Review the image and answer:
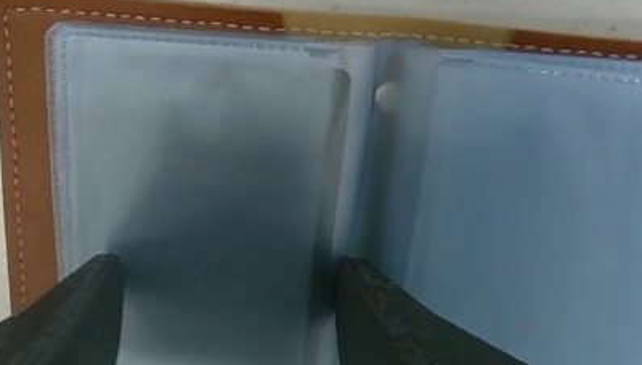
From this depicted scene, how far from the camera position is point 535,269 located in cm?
14.3

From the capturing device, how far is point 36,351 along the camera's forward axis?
8.7 cm

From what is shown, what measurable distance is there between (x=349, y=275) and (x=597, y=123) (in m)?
0.054

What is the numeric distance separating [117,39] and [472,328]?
0.303 ft

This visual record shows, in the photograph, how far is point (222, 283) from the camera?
0.146 metres

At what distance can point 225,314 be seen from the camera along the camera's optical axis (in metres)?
0.148

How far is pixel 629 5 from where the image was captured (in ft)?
0.459

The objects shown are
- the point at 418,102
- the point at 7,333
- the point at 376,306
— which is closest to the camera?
the point at 7,333

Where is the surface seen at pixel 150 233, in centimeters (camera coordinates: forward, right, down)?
(14.3, -3.6, 1.1)

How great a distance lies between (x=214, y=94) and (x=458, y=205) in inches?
2.05

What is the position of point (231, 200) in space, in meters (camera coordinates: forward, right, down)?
(0.139, -0.018, 0.004)

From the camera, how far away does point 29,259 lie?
15.6cm

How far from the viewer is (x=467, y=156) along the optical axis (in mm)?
137

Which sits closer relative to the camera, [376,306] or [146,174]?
[376,306]

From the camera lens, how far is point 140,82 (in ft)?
0.433

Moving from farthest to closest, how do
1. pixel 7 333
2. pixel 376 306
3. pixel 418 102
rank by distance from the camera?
pixel 418 102 > pixel 376 306 > pixel 7 333

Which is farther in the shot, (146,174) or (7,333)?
(146,174)

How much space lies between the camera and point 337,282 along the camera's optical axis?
0.147 m

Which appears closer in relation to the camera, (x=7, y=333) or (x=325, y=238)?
(x=7, y=333)

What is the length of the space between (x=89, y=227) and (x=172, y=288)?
2.2cm

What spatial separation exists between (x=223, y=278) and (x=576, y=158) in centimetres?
7.3

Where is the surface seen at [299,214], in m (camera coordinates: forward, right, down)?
(0.140, -0.005, 0.006)

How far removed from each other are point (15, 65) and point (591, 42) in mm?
116
